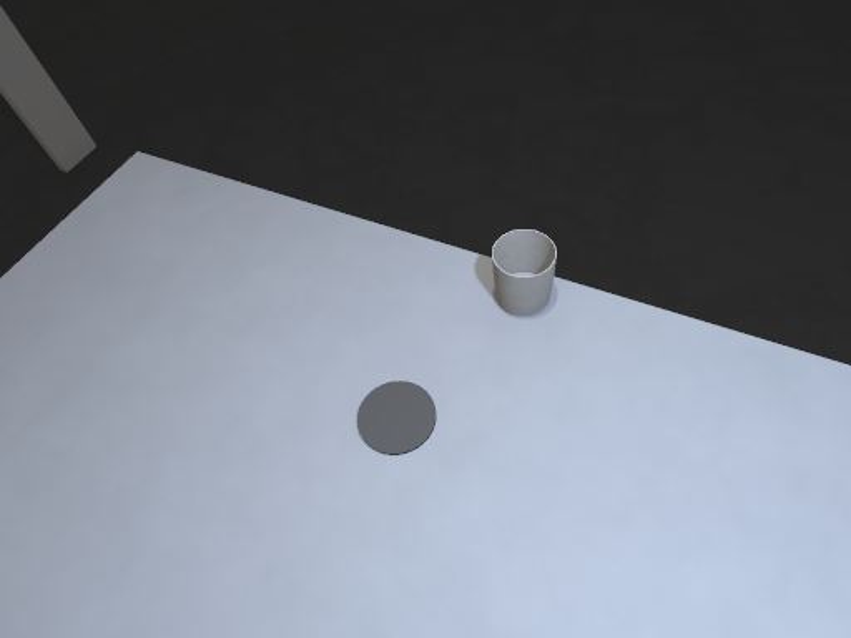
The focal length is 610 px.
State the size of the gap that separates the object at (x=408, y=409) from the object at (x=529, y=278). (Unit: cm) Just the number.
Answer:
14
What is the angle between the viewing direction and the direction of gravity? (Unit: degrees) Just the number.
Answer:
36
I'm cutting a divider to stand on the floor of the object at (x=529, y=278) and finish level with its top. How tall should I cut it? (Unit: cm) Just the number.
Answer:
7
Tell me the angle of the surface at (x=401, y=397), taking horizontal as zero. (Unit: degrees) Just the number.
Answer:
0
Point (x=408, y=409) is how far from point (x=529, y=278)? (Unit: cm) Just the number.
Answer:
19
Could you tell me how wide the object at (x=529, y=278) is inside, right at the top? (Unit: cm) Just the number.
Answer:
7
